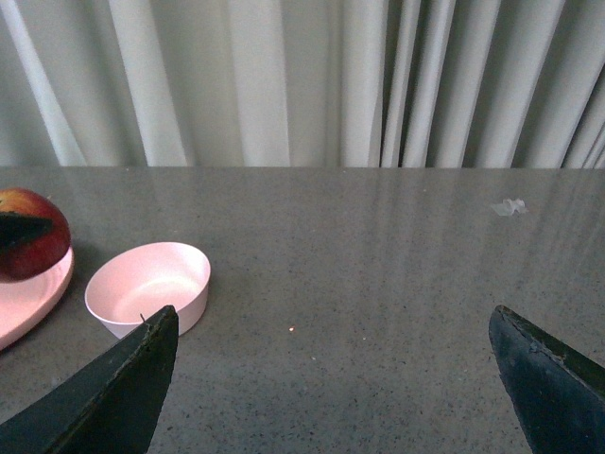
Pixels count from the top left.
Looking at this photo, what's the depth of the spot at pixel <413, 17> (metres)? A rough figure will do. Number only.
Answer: 0.53
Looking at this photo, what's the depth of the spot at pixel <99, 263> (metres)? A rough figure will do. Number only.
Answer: 0.46
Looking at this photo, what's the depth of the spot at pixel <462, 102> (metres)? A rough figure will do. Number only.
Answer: 0.61
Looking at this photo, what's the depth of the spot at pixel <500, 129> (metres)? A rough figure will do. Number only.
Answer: 0.64
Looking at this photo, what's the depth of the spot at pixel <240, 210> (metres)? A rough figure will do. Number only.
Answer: 0.56
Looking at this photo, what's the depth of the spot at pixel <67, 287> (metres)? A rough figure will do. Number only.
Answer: 0.42
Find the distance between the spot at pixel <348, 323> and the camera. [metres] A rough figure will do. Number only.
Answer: 0.38
